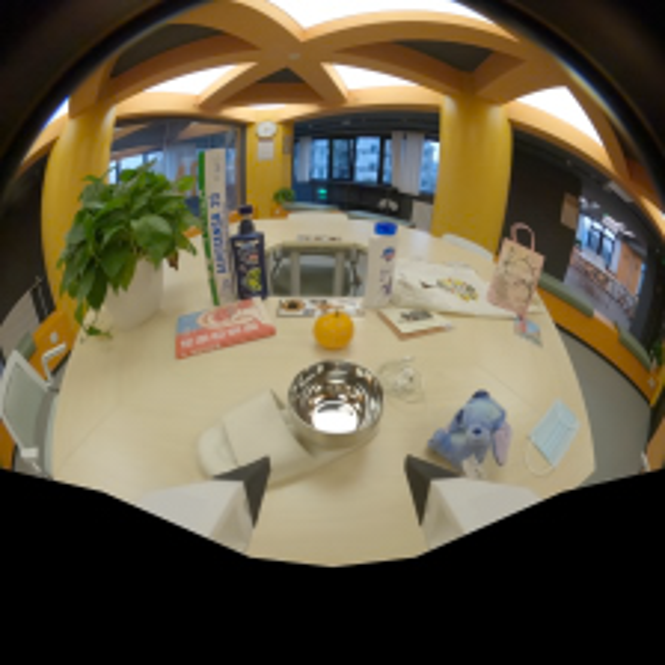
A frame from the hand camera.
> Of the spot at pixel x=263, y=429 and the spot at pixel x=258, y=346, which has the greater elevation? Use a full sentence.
Of the spot at pixel x=263, y=429 and the spot at pixel x=258, y=346, the spot at pixel x=263, y=429 is higher.
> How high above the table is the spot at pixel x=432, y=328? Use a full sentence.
Measured up from the table, the spot at pixel x=432, y=328 is at 0.0 centimetres.
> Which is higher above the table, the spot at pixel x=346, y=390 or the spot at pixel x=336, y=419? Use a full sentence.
Of the spot at pixel x=346, y=390 and the spot at pixel x=336, y=419, the spot at pixel x=346, y=390 is higher.
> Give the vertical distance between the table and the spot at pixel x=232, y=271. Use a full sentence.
Measured up from the table, the spot at pixel x=232, y=271 is at 8.1 centimetres.
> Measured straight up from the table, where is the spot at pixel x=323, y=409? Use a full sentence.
The spot at pixel x=323, y=409 is 4.6 centimetres above the table.
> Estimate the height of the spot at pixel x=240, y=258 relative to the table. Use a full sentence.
Measured up from the table, the spot at pixel x=240, y=258 is at 11.6 centimetres.
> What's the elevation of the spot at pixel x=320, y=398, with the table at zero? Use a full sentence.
Relative to the table, the height of the spot at pixel x=320, y=398 is 5.4 centimetres.
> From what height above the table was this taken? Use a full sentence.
The lens's height over the table is 30.3 centimetres.
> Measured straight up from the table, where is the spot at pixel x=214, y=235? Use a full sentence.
Relative to the table, the height of the spot at pixel x=214, y=235 is 18.0 centimetres.
